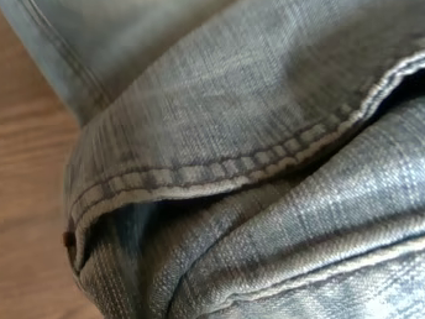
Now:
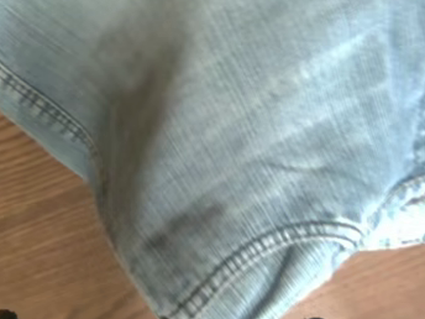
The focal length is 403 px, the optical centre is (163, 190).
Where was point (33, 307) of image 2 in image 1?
[30, 305]
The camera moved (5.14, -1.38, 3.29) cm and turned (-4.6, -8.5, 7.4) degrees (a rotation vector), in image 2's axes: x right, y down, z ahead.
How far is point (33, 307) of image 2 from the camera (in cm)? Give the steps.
In image 1: (30, 305)
Lens distortion: small
With the camera's turn undone = (30, 305) rotated by (4.6, 8.5, -7.4) degrees = (108, 279)
Shift in x = 108 - 33 = 75 px
Pixels from centre = 108 - 163 = -55 px
Depth = (focal length * move right - pixels from centre * move ahead) / shift = (403 * 5.14 - (-55) * 3.29) / 75 = (2071.42 - (-180.95)) / 75 = 2252.37 / 75 = 30.0 cm
